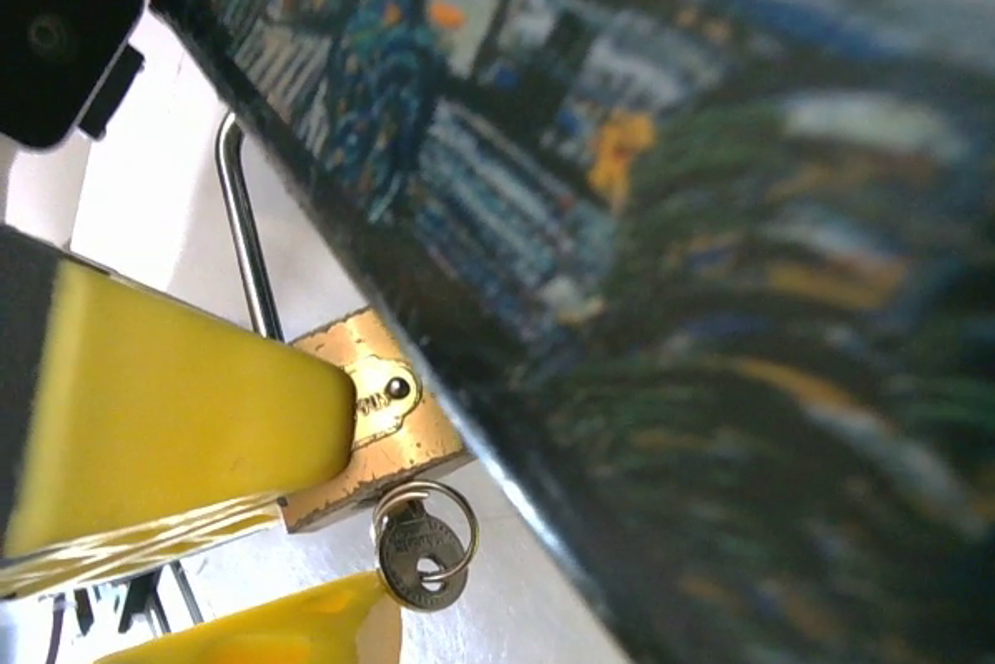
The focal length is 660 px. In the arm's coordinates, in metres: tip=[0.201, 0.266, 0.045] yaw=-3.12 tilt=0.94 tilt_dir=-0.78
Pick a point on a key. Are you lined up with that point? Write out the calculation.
Key: pixel (416, 536)
Going straight down, the gripper lands at: (675, 571)
Gap right in the picture ≈ -0.010 m
Gap up in the picture ≈ 0.009 m
Picture right, in the arm's axes = (cos(yaw), sin(yaw)) = (cos(-3.12), sin(-3.12)) = (-1.000, -0.022)
Picture up, in the arm's axes = (-sin(yaw), cos(yaw)) = (0.022, -1.000)
Move = gap right * picture right + gap up * picture up = -0.010 * (-1.000, -0.022) + 0.009 * (0.022, -1.000) = (0.010, -0.009) m
Target = tip + move = (0.201, 0.266) + (0.010, -0.009) = (0.211, 0.257) m
Distance to move = sqrt(0.010^2 + (-0.009)^2) = 0.013 m
Lined up (within 0.02 m)? 0.013 < 0.02, so yes
